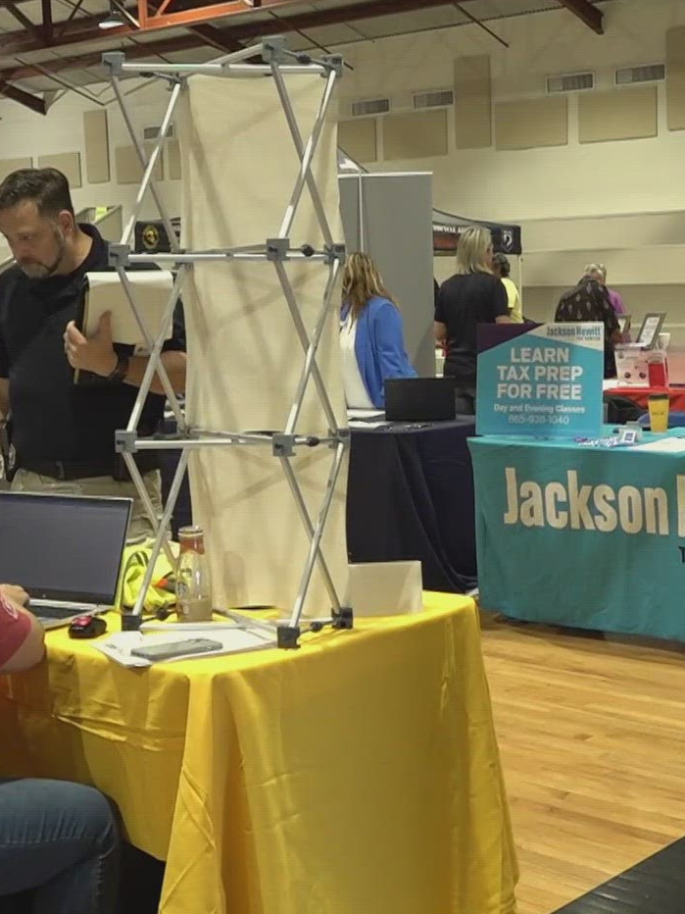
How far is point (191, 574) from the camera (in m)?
2.264
